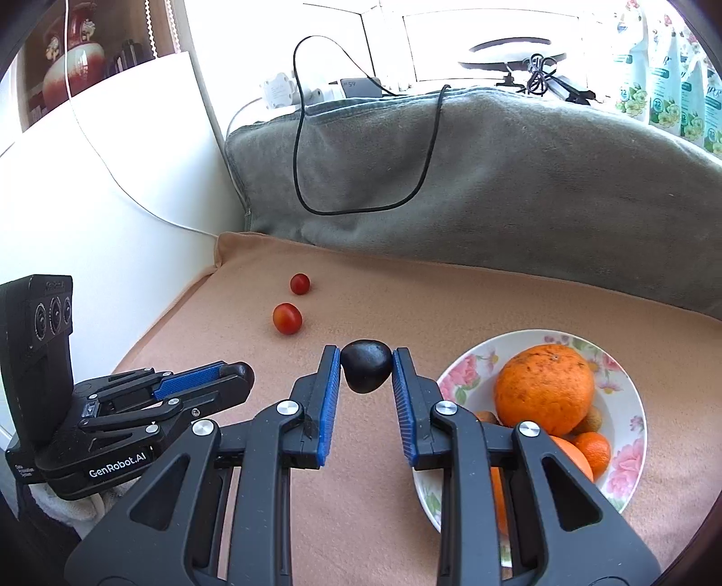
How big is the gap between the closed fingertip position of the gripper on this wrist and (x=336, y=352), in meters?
0.02

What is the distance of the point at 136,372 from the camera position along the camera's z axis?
5.95 inches

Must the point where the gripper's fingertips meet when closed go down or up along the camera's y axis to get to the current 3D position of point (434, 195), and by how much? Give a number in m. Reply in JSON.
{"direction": "up", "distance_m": 0.121}

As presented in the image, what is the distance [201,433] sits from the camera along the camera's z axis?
2.41 inches

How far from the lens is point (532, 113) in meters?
0.16

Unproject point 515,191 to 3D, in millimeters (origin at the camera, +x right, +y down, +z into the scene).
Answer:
(130, -79, 202)

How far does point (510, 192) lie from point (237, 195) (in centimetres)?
43.2

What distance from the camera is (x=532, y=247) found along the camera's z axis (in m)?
0.23

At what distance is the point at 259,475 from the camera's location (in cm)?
5.0

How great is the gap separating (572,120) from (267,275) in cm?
40.6

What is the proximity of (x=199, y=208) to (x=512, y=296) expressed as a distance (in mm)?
463

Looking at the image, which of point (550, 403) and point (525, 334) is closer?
point (550, 403)

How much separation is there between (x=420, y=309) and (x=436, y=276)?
0.162 feet

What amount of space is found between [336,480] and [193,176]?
45.1 centimetres

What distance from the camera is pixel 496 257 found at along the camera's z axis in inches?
10.32

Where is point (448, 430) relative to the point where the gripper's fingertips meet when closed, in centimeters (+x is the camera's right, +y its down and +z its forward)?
(2.4, 0.7, -5.8)

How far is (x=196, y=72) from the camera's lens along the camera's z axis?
11.45 inches

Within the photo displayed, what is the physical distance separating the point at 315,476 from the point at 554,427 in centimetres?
17.0

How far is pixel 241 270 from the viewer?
413mm

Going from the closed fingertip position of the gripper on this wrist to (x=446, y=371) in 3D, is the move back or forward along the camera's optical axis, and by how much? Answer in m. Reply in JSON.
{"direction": "forward", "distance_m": 0.061}

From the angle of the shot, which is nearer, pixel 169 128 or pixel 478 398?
pixel 478 398

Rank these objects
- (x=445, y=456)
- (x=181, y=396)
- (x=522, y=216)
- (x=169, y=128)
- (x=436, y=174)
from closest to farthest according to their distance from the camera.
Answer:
(x=445, y=456) → (x=181, y=396) → (x=522, y=216) → (x=436, y=174) → (x=169, y=128)

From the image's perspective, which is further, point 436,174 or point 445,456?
point 436,174

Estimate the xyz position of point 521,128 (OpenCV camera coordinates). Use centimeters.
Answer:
(12.8, -12.5, 17.0)

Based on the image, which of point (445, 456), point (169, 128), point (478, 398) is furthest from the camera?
point (169, 128)

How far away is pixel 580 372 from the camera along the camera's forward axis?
0.13 metres

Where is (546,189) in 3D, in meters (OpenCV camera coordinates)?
(0.155, -0.080, 0.187)
